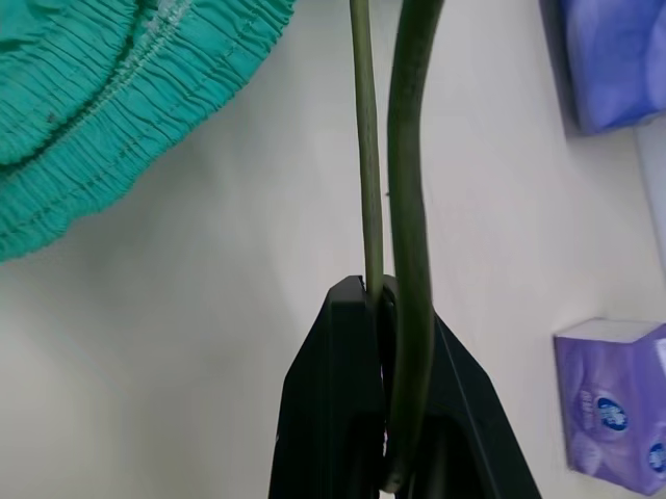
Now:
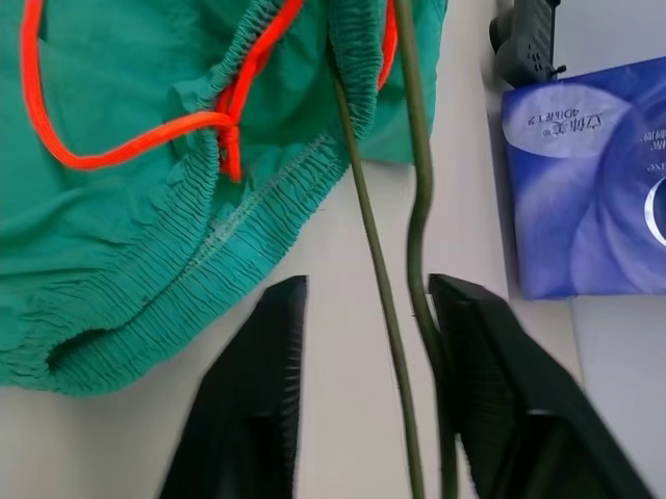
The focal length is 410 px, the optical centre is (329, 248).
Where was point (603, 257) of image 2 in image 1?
out of view
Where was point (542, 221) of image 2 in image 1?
[604, 25]
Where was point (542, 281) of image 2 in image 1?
[609, 103]
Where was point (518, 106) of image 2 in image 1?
out of view
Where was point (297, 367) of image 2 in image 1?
on the gripper
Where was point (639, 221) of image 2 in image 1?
out of view
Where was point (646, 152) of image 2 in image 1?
out of view
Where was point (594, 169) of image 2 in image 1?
out of view
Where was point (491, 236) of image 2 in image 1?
[538, 61]
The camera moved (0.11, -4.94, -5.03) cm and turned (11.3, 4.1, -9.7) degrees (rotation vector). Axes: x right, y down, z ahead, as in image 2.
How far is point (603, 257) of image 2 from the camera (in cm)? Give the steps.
Same point in image 1: out of view, so can't triangulate
Depth by eye: about 41.5 cm
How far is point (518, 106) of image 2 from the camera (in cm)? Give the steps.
Same point in image 1: out of view, so can't triangulate
Depth by eye: about 44.9 cm
